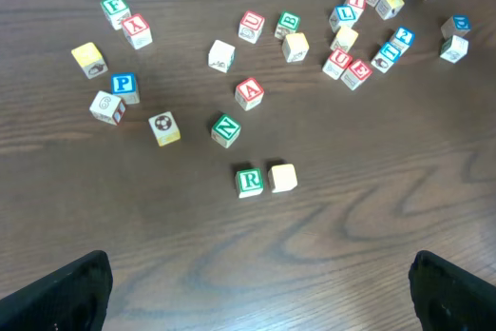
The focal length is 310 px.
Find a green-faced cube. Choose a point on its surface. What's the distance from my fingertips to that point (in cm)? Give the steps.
Where the fingertips would meet: pixel (254, 269), depth ≈ 9.5 cm
Green-faced cube: pixel (227, 127), depth ≈ 41.4 cm
Forward = object depth − fingertip depth = 41.4 − 9.5 = 31.9 cm
Right of the fingertips ≈ -3.9 cm
Down from the fingertips ≈ -7.7 cm
Straight-line distance = √(forward² + right² + down²) = √(31.9² + (-3.9)² + (-7.7)²) = 33.0 cm
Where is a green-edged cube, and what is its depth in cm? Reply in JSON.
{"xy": [288, 25], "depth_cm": 48.1}
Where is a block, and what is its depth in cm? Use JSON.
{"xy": [87, 55], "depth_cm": 41.2}
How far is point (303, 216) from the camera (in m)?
0.425
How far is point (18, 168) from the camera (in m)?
0.383
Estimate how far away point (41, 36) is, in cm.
44.2
